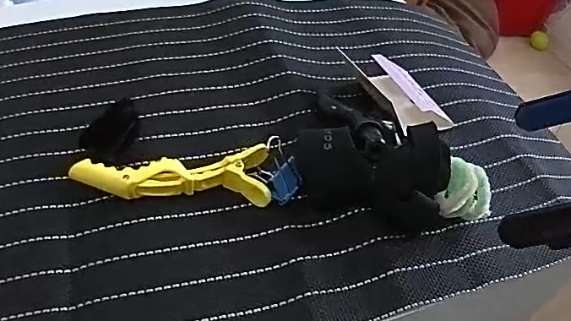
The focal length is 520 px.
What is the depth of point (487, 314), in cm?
31.7
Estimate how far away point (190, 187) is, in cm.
26.1
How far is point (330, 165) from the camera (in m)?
0.26
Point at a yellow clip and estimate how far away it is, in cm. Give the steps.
Location: (165, 176)
Endpoints: (87, 185), (253, 176)
Apparent size = sqrt((253 - 87)^2 + (185 - 176)^2) = 166 px
Real size ≈ 8.6 cm
Distance from the camera = focal length * real size / apparent size = 520 * 8.6 / 166 = 26.9 cm
